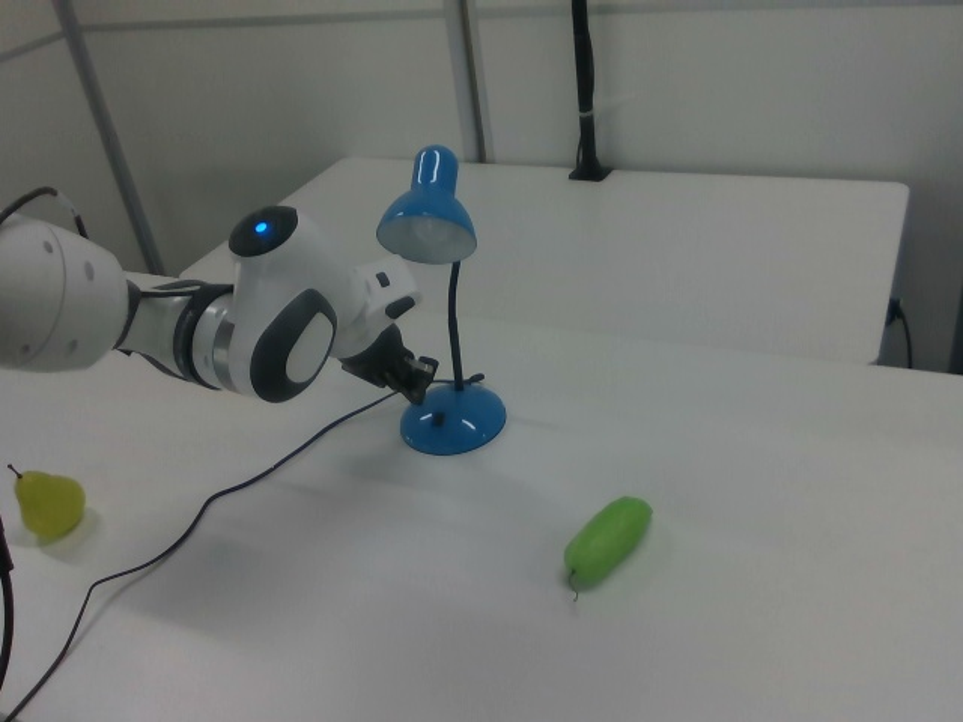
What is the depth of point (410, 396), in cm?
110.9
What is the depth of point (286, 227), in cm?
83.7
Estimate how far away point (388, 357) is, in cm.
100.3
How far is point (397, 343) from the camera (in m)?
1.011
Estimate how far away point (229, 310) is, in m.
0.845
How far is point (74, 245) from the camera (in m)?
0.647
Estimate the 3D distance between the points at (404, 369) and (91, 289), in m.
0.435
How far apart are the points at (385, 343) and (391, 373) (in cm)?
5.9
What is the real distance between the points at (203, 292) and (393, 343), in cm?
21.2
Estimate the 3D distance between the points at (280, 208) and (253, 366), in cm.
15.4
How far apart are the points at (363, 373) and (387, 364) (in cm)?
2.9
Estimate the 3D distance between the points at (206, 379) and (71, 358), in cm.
22.3
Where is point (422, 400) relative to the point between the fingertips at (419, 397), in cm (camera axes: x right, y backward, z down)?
0.5, 1.4, 0.3
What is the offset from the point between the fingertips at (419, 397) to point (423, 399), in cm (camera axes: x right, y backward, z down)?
0.7, 1.9, 0.1
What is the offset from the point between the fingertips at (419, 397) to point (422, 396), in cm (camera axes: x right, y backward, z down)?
0.5, 2.3, -0.3
